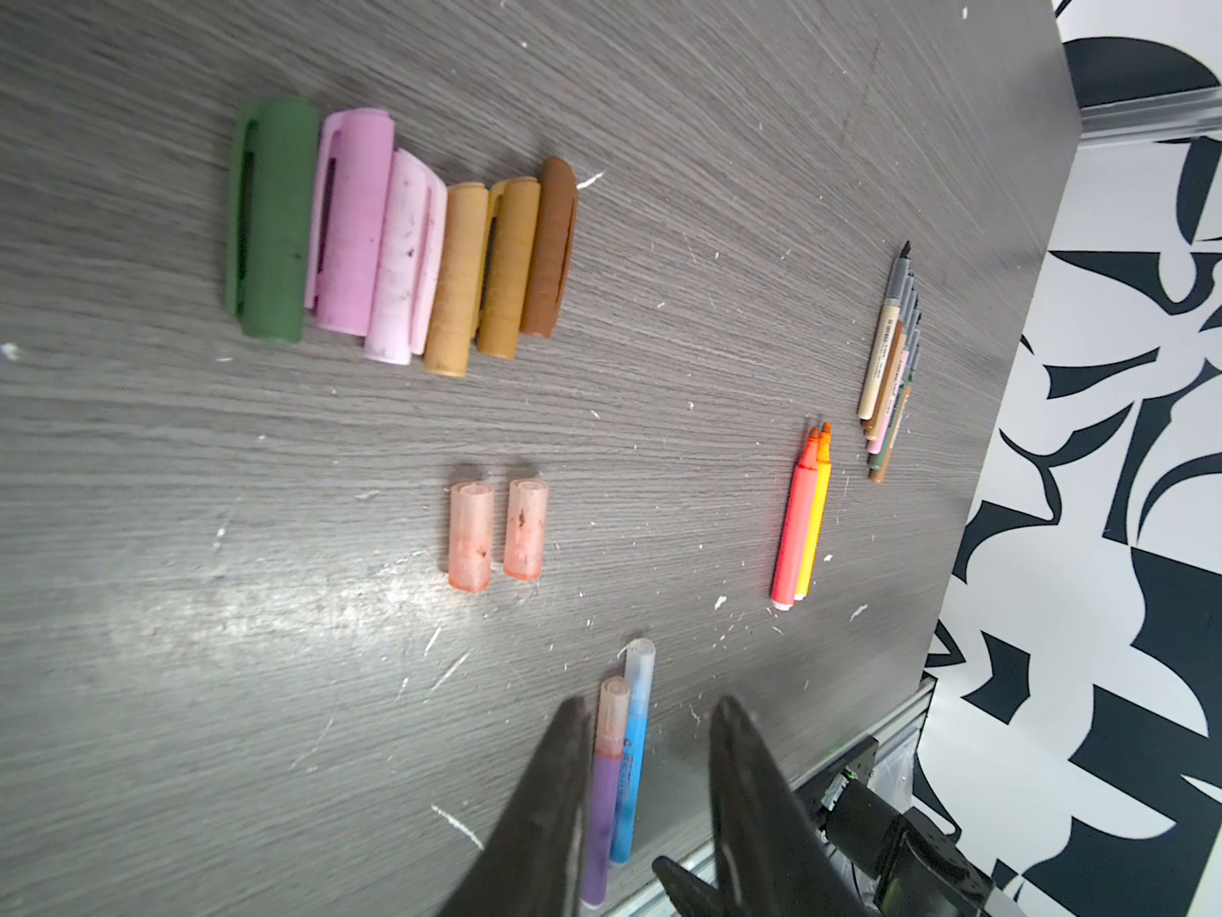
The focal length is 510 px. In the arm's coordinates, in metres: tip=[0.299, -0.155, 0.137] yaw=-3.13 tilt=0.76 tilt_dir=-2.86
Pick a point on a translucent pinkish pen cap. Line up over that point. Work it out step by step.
Translucent pinkish pen cap: pixel (529, 491)
Going straight down, the gripper lands at: (409, 518)
Error right in the picture ≈ 0.041 m
Error up in the picture ≈ 0.003 m
Picture right, in the arm's axes = (cos(yaw), sin(yaw)) = (cos(-3.13), sin(-3.13)) = (-1.000, -0.012)
Picture up, in the arm's axes = (-sin(yaw), cos(yaw)) = (0.012, -1.000)
Move = error right × picture right + error up × picture up = 0.041 × (-1.000, -0.012) + 0.003 × (0.012, -1.000) = (-0.041, -0.003) m
Goal = tip + move = (0.299, -0.155) + (-0.041, -0.003) = (0.258, -0.158) m
Length of the move = √((-0.041)² + (-0.003)²) = 0.041 m
Lined up before the move (within 0.02 m)? 0.041 ≥ 0.02, so no
